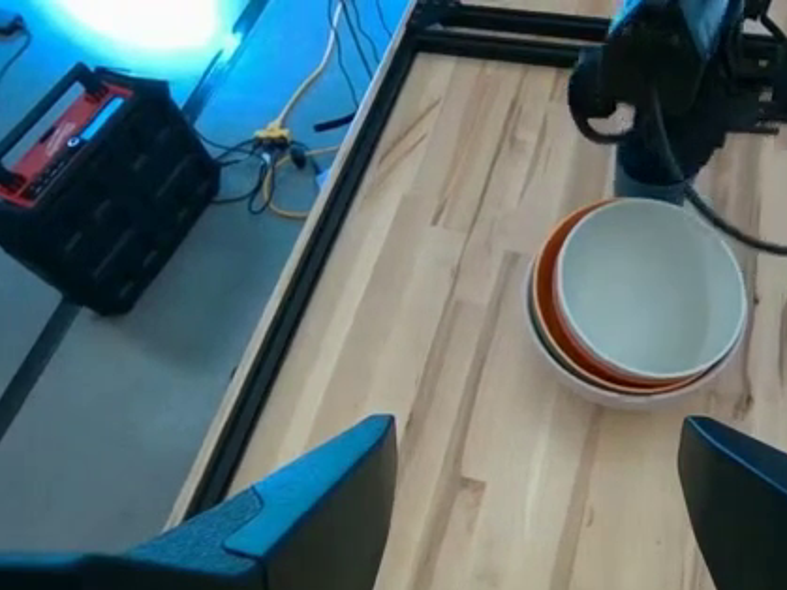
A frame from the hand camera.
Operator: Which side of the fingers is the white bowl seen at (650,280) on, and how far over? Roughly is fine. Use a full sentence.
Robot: The side offset from the fingertips to the white bowl seen at (650,280) works out to 0.13 metres to the right.
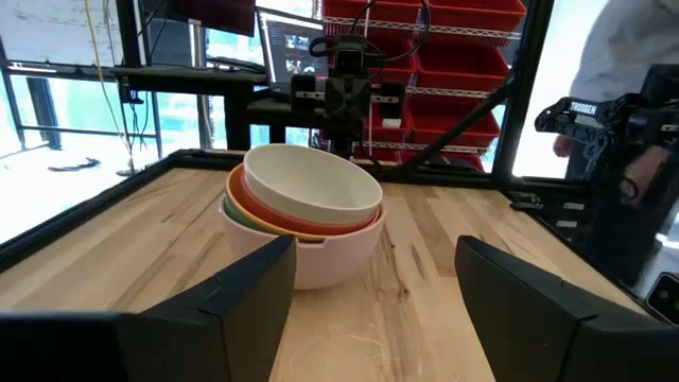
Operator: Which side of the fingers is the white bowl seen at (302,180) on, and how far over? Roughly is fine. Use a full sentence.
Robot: The side offset from the fingertips to the white bowl seen at (302,180) works out to 0.06 metres to the left.
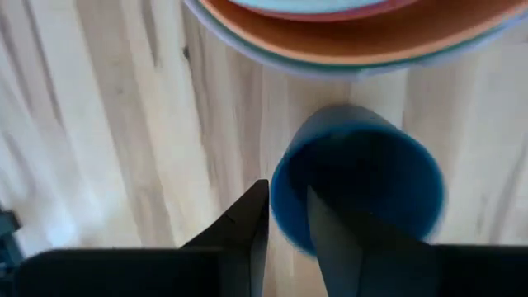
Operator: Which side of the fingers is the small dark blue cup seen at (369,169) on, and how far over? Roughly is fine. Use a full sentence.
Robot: The side offset from the fingertips to the small dark blue cup seen at (369,169) works out to 0.07 metres to the right.
